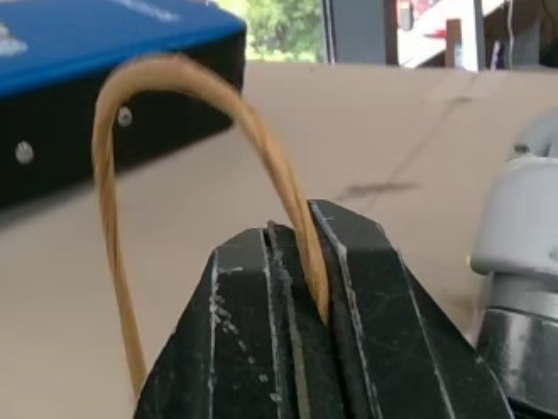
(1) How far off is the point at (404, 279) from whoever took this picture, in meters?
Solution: About 0.073 meters.
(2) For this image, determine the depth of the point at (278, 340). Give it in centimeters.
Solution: It's about 6.5 centimeters away.
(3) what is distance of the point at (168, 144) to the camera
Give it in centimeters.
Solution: About 54.3 centimeters.
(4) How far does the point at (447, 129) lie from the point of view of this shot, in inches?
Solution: It's 22.1 inches away.
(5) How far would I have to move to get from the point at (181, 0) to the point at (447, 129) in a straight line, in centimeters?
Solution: Approximately 27.0 centimeters.
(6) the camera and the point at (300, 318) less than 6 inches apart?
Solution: yep
